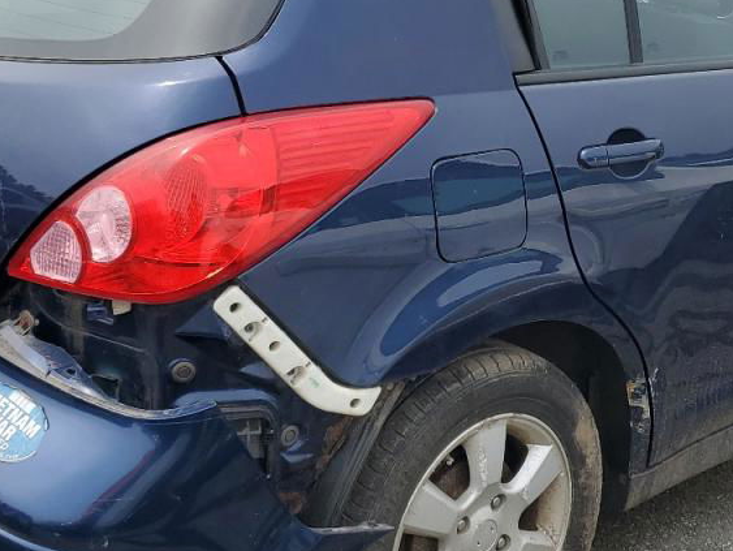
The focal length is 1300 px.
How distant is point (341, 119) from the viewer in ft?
6.81

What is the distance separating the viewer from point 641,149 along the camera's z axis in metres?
2.46

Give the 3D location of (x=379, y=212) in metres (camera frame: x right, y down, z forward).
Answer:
(0.02, -0.10, 2.08)

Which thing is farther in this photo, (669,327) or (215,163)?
(669,327)

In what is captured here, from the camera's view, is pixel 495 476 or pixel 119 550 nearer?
pixel 119 550

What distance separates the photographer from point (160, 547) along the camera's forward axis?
1.95m

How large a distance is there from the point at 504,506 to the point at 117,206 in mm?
951

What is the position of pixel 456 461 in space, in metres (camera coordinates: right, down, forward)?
(0.17, 0.34, 2.38)

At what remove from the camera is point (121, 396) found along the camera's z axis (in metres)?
1.99

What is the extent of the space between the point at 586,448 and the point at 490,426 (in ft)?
1.02

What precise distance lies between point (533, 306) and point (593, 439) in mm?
423

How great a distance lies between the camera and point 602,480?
108 inches

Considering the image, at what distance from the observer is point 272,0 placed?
6.83ft

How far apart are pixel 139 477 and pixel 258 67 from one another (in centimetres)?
64

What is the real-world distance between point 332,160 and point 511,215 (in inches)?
14.7

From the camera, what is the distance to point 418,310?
6.97 ft

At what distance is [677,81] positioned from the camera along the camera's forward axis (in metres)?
2.57

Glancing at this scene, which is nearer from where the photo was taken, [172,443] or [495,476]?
[172,443]

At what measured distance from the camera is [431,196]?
215 cm

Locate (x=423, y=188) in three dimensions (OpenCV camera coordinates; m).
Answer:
(0.10, -0.14, 2.14)

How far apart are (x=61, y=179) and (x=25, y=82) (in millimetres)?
215
